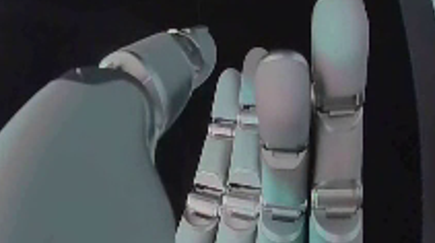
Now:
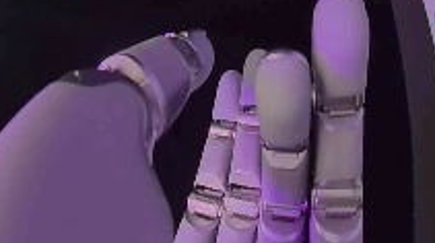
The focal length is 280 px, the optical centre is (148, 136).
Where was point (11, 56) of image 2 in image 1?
[17, 52]
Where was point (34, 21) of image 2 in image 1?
[39, 16]
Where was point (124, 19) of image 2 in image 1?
[130, 11]
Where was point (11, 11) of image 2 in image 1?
[16, 7]
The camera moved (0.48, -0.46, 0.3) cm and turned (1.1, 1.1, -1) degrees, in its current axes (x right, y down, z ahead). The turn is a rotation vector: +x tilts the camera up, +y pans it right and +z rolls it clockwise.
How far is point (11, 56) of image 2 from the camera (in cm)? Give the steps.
Match in image 1: (17, 52)
Lens distortion: too large to triangulate
Estimated depth ≈ 84.7 cm
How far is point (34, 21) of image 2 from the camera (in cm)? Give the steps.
Match in image 1: (39, 16)
Lens distortion: too large to triangulate
Estimated depth ≈ 84.3 cm
